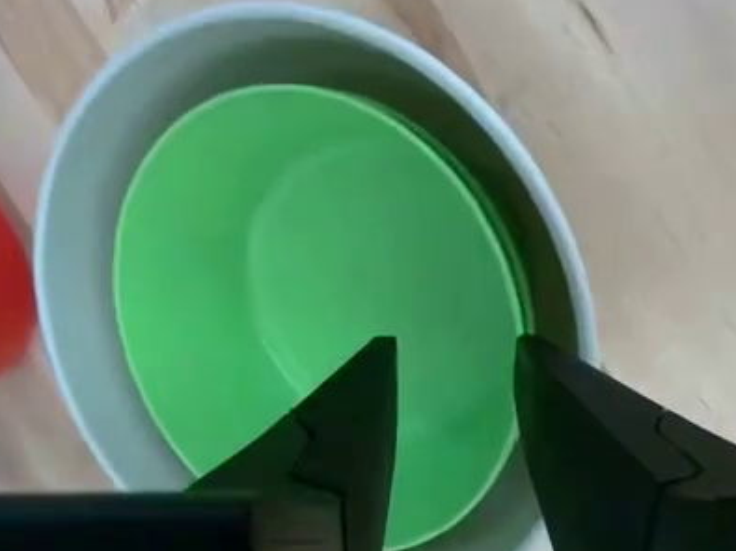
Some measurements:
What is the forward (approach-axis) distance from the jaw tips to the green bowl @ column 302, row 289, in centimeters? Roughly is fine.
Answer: Around 8 centimeters.
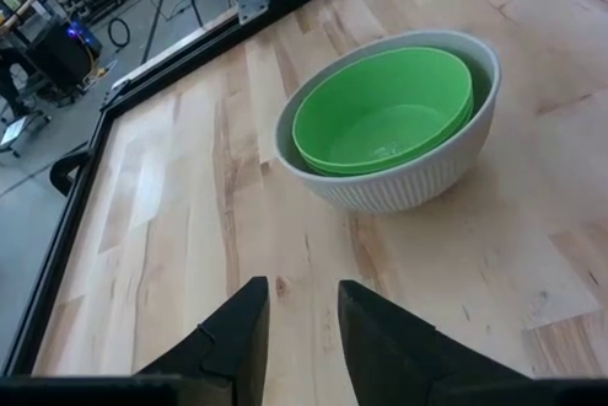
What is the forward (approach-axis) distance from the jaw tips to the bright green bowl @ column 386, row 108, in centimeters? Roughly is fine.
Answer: Around 24 centimeters.
